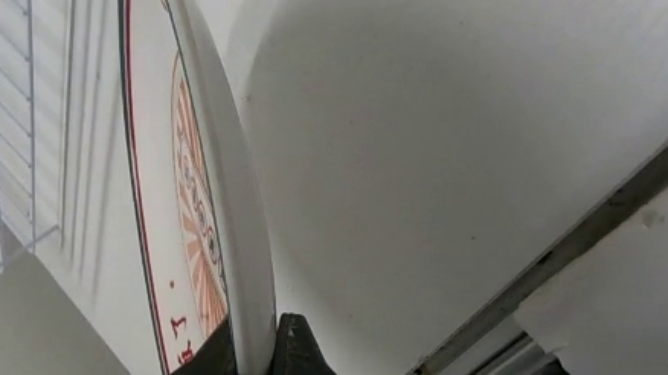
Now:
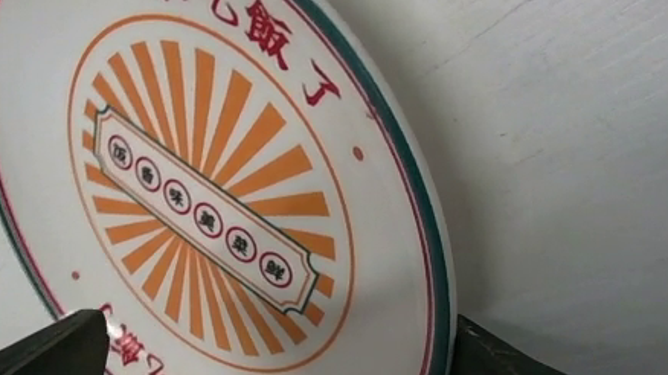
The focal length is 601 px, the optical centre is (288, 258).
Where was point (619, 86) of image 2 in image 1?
out of view
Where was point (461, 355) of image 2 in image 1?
on the gripper
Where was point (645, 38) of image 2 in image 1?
out of view
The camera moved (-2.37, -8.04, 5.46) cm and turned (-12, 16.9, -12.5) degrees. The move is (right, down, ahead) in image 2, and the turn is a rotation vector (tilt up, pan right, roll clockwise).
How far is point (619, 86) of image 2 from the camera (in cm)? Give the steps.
Match in image 1: out of view, so can't triangulate
Depth ≈ 10.5 cm
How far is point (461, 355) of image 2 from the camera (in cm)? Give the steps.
Match in image 1: it moves with the camera, so can't triangulate
Depth ≈ 12.7 cm
